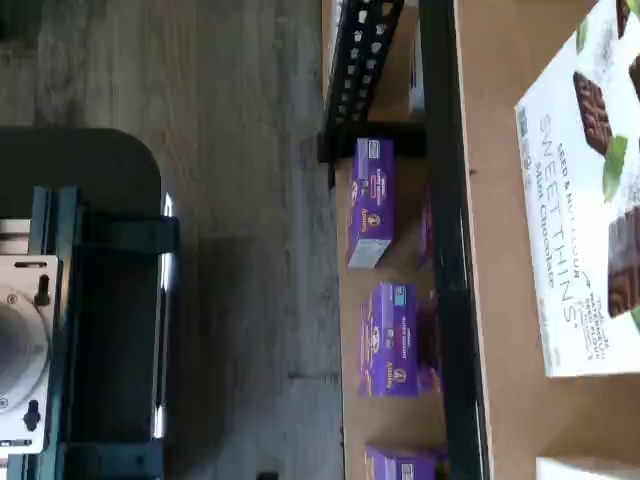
Prompt: camera to point (x=309, y=436) distance pls
(Unit: centimeters) Use a full sentence.
Response: The depth of point (x=309, y=436) is 97.9 centimetres.

Prompt: How much distance separates the camera from point (x=141, y=88), in centimeters? Use a full sentence.
Response: In camera coordinates, point (x=141, y=88) has a depth of 108.4 centimetres.

Prompt: Tell me the distance between point (x=248, y=49) and point (x=141, y=88). (Unit: centimeters) Use a full sentence.
Response: The actual distance between point (x=248, y=49) and point (x=141, y=88) is close to 20.5 centimetres.

Prompt: What's the spatial distance between point (x=299, y=52) and point (x=325, y=303), in centimeters? Use a full sentence.
Response: Point (x=299, y=52) and point (x=325, y=303) are 46.6 centimetres apart.

Prompt: Point (x=124, y=39) is how far from the camera, in centimeters? Use a full sentence.
Response: Relative to the camera, point (x=124, y=39) sits at a depth of 110.6 centimetres.

Prompt: Estimate depth: point (x=325, y=303). (Unit: centimeters) Use a full sentence.
Response: Along the camera's viewing axis, point (x=325, y=303) is 101.9 centimetres out.

Prompt: How far off is point (x=130, y=53) from whoever took this picture, in centimeters? Use a full sentence.
Response: In camera coordinates, point (x=130, y=53) has a depth of 109.9 centimetres.

Prompt: the depth at point (x=299, y=52), in centimeters? Use a full sentence.
Response: In this image, the depth of point (x=299, y=52) is roughly 111.3 centimetres.

